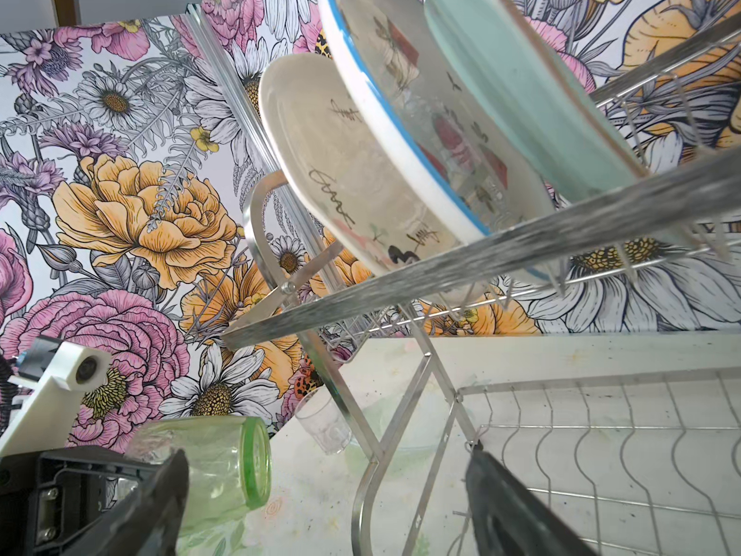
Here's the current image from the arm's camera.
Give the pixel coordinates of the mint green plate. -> column 521, row 86
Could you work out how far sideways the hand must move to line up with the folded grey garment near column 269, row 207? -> I don't see a folded grey garment.
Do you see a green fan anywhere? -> No
